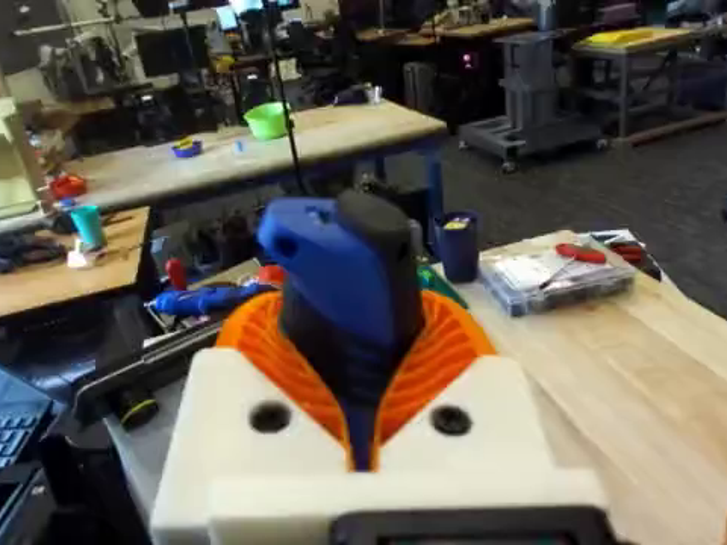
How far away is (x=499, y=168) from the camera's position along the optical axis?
3931 mm

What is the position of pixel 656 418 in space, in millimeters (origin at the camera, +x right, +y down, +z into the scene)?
(310, 155, 600)

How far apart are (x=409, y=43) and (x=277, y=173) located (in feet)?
9.501

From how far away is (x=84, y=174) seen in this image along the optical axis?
2.189 m

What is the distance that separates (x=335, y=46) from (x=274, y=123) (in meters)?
2.491

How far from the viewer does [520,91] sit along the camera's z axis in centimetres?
395.5

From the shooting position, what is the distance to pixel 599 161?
3.798 m

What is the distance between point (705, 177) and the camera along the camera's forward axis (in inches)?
129.77

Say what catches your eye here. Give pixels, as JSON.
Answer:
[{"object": "screwdriver", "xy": [338, 288]}]

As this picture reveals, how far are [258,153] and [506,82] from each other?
101.45 inches

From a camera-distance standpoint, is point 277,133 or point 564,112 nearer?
point 277,133

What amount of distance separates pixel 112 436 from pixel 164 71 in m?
4.110

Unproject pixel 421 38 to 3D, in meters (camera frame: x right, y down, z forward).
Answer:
(0.462, -1.876, 4.425)

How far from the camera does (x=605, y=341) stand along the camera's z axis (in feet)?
2.377

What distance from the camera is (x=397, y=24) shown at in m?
4.754

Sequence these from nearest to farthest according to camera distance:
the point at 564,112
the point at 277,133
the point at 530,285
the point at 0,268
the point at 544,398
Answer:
the point at 544,398 → the point at 530,285 → the point at 0,268 → the point at 277,133 → the point at 564,112

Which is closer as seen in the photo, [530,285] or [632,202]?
[530,285]

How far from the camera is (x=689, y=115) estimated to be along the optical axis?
4.207 meters
